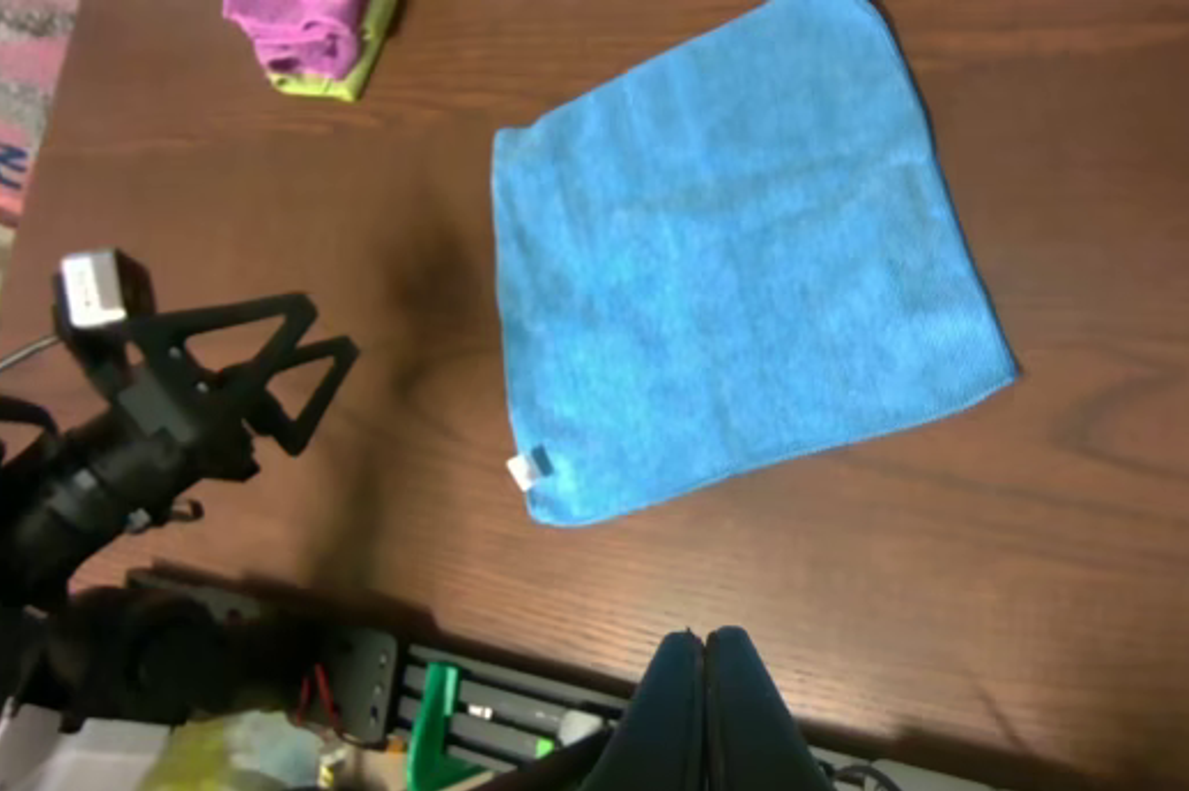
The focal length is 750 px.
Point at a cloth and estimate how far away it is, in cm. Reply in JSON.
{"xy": [750, 323], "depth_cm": 45.1}
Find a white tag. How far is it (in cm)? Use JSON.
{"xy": [525, 470], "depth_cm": 48.3}
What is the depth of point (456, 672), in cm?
46.4
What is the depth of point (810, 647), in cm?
40.9
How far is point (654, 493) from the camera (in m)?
0.458
